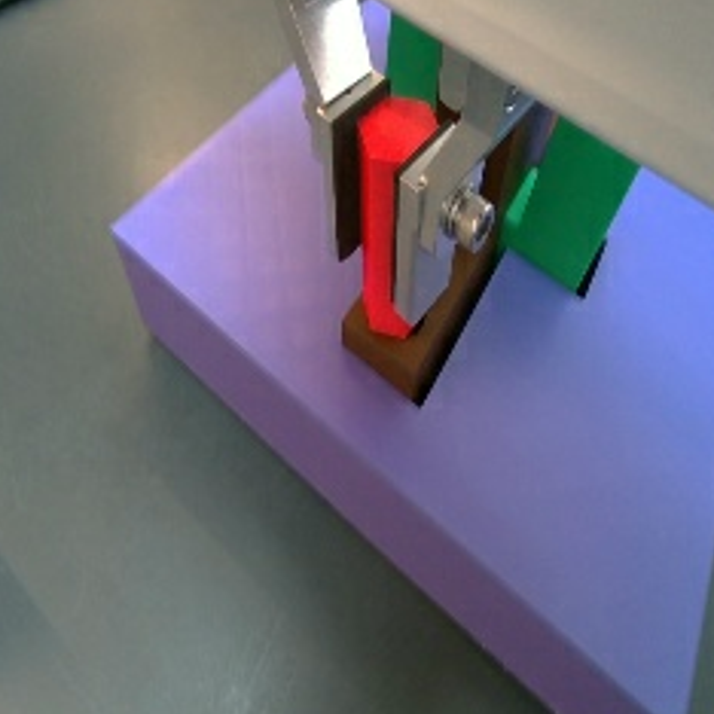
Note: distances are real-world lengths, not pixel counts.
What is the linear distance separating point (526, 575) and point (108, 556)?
0.157m

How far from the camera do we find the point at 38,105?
29.6 cm

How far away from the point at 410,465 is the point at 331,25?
10.0 cm

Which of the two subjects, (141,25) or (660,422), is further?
(141,25)

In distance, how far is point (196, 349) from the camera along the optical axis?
0.657ft

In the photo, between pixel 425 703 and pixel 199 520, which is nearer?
pixel 425 703

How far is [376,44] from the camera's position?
0.258m

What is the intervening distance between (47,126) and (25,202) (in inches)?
1.97

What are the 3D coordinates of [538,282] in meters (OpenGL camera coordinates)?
(0.075, 0.023, -0.195)

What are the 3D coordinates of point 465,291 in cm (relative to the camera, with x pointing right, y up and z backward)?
(4.2, 1.9, -18.4)

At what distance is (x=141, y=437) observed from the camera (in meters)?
0.210

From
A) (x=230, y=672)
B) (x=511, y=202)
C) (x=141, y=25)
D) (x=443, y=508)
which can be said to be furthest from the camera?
(x=141, y=25)

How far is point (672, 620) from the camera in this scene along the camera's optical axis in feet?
0.462

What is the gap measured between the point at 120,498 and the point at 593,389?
19.1 centimetres

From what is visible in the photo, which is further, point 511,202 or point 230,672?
point 511,202

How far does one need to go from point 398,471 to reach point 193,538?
3.65 inches

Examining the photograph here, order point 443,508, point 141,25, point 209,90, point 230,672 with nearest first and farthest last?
point 443,508 → point 230,672 → point 209,90 → point 141,25

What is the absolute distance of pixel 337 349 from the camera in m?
0.173

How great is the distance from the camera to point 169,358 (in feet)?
0.747

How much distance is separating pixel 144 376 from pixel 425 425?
137 mm

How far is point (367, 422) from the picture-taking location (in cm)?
16.2

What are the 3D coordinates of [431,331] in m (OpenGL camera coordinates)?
(0.026, 0.007, -0.167)

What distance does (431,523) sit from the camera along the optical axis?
0.151 metres
